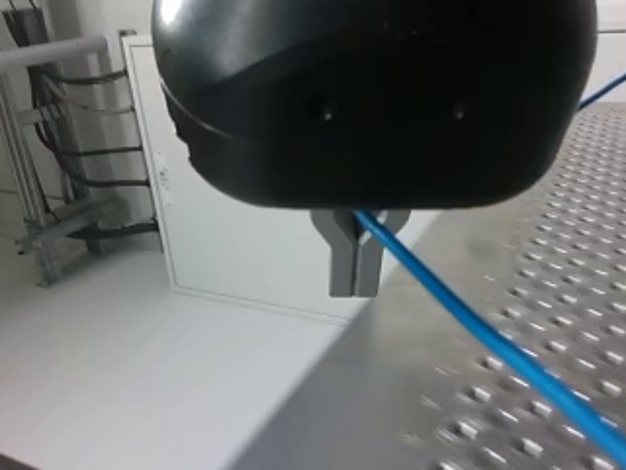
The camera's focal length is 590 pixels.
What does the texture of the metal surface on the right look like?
It is covered in rows of small repeated marks that look like holes or bumps.

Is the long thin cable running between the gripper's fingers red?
No, that cable is blue.

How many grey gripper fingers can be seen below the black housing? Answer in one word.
Two

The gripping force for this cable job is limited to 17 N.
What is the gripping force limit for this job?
The gripping force limit is 17 N.

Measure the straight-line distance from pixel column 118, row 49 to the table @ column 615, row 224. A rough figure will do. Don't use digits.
One hundred sixty-eight centimetres

